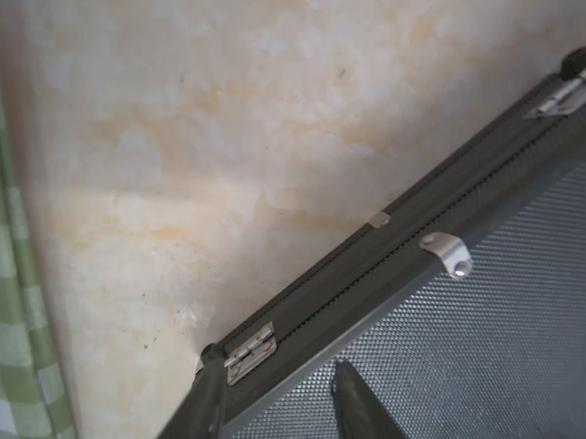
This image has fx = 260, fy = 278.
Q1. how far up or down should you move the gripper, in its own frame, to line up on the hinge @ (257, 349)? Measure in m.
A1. down by 0.030

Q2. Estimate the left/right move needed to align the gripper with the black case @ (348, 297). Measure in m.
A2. right by 0.038

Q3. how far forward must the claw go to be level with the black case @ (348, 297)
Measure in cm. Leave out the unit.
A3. 3.0

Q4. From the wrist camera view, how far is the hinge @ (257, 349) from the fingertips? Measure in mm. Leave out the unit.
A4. 41

